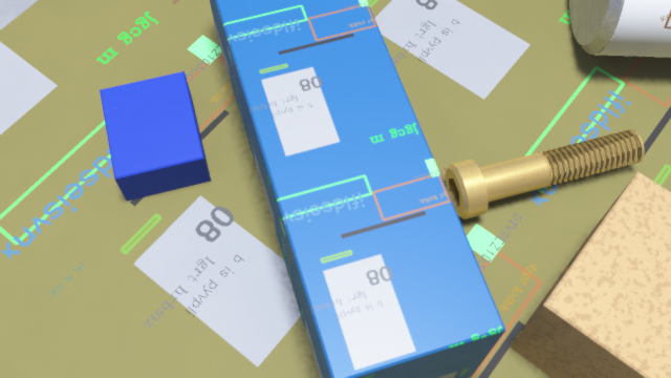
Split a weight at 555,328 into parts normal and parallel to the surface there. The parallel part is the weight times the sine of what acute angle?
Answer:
90 degrees
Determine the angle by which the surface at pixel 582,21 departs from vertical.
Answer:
0 degrees
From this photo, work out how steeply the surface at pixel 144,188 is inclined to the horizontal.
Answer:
90 degrees
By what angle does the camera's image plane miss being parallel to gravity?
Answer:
63 degrees
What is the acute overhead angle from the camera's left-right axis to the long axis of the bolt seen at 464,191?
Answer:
16 degrees
